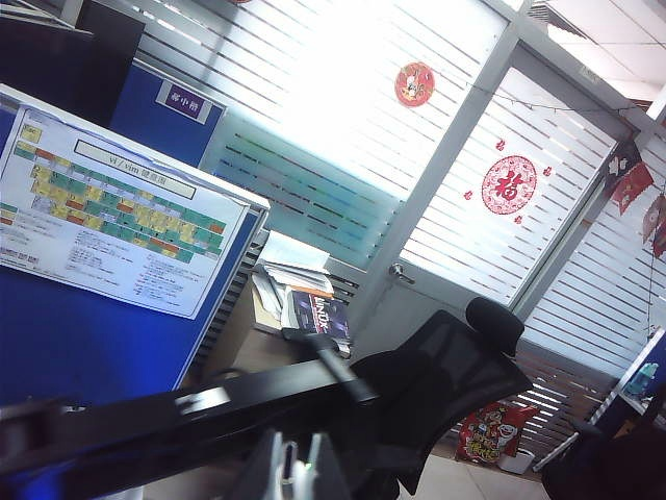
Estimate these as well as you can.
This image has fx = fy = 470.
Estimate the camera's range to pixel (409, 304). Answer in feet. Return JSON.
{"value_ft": 6.7}

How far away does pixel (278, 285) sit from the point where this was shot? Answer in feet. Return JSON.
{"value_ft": 5.6}

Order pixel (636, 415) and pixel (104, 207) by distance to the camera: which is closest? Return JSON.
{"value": "pixel (104, 207)"}

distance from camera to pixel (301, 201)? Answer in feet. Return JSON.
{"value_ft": 6.0}

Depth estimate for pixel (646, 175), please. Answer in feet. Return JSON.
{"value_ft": 6.6}

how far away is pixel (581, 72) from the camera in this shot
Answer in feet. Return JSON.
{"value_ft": 6.0}

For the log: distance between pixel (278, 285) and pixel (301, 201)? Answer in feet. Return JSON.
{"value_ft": 1.1}

